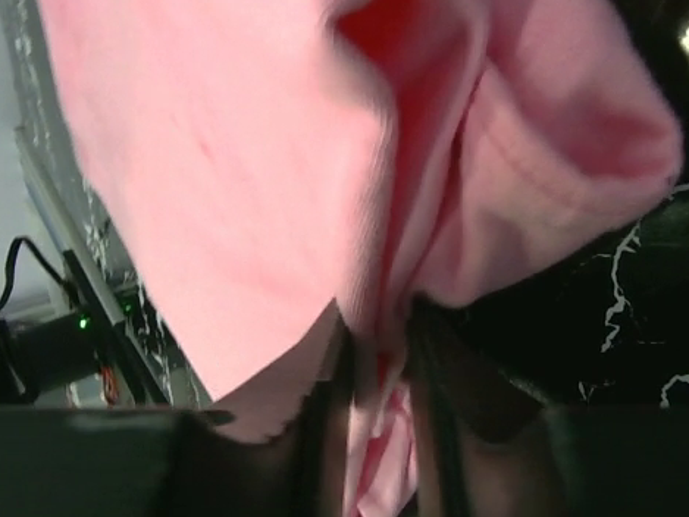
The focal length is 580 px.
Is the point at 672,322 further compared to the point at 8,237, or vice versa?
the point at 8,237

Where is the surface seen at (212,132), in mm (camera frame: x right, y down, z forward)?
(-43, -41, 188)

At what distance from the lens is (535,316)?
0.120 metres

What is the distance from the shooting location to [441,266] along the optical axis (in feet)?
0.369

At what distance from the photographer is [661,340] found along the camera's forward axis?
97 millimetres

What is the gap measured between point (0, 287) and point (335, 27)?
2.903 ft

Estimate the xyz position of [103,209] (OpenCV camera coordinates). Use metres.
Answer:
(-0.174, -0.036, 0.428)

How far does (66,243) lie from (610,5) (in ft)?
1.962

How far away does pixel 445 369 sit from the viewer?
0.094m

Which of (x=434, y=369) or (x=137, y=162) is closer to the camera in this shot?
(x=434, y=369)

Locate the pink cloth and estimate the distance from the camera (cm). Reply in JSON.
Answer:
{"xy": [235, 94], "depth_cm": 16.7}

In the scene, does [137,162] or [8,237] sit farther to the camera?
[8,237]

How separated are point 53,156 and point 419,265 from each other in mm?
518

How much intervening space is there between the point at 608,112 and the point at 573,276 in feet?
0.114

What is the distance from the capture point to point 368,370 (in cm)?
12.9

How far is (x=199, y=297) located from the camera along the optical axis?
0.239 m

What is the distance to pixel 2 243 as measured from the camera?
792mm

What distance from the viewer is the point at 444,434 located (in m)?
0.063
